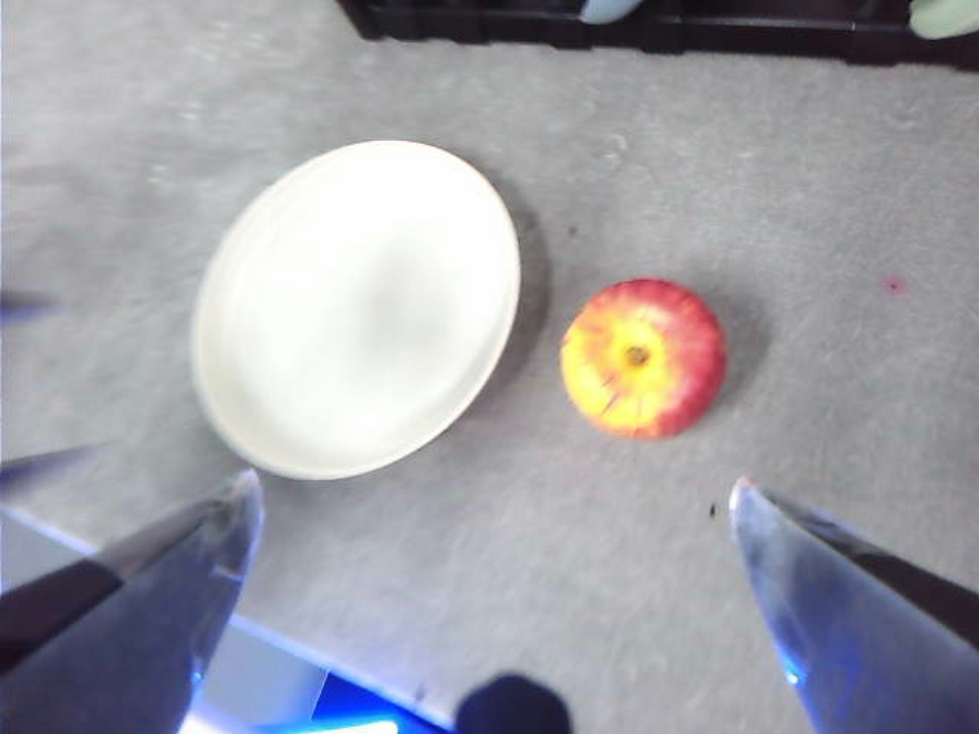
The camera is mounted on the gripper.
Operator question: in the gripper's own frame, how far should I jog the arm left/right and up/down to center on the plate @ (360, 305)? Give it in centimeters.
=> left 8.4; down 4.3
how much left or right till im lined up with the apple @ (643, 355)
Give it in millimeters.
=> right 59
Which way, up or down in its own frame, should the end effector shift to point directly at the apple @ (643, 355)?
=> down
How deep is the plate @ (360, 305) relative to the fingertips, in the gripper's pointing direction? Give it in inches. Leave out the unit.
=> 11.0
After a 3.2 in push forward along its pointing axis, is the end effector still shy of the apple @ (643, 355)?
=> yep
